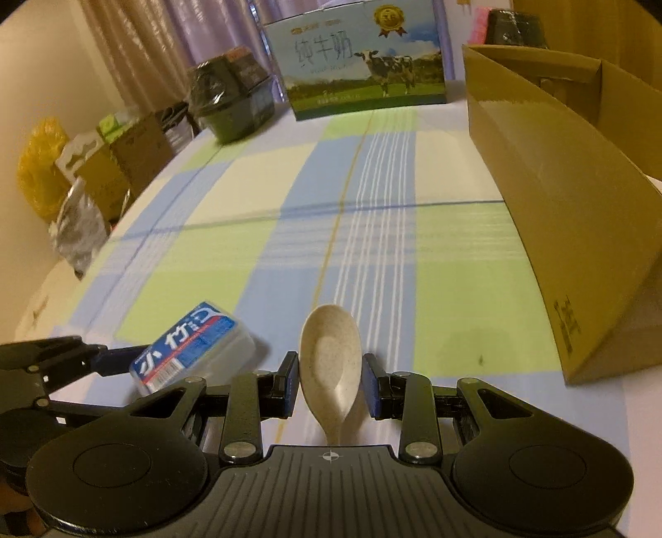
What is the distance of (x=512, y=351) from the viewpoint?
17.2 centimetres

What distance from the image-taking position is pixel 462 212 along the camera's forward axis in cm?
26.5

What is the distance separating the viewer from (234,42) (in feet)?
3.625

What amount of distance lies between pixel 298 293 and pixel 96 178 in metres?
1.232

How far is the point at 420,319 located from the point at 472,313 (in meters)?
0.038

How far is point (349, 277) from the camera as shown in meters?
0.249

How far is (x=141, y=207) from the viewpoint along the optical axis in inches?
18.58

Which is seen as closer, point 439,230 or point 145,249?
point 439,230

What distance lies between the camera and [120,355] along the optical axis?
0.594ft

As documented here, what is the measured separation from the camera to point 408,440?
0.202 feet

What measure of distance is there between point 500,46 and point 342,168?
261mm

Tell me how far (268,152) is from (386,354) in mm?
389

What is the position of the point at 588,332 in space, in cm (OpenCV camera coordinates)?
(13.3, 2.4, 11.6)

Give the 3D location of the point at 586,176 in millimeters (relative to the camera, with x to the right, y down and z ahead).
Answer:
(121, -52, 102)

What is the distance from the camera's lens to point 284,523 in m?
0.039

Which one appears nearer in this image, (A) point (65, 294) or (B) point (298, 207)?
(B) point (298, 207)

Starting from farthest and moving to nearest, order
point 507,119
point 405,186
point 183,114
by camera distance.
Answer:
1. point 183,114
2. point 405,186
3. point 507,119

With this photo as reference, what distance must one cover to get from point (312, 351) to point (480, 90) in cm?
30.1

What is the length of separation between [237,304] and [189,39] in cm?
163.1

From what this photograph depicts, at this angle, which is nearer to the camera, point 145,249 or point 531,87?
point 531,87

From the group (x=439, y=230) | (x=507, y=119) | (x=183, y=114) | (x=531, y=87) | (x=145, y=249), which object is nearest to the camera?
(x=531, y=87)

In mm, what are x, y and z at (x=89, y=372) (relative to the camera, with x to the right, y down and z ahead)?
(-167, 60, 162)

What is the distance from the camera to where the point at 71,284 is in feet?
3.192
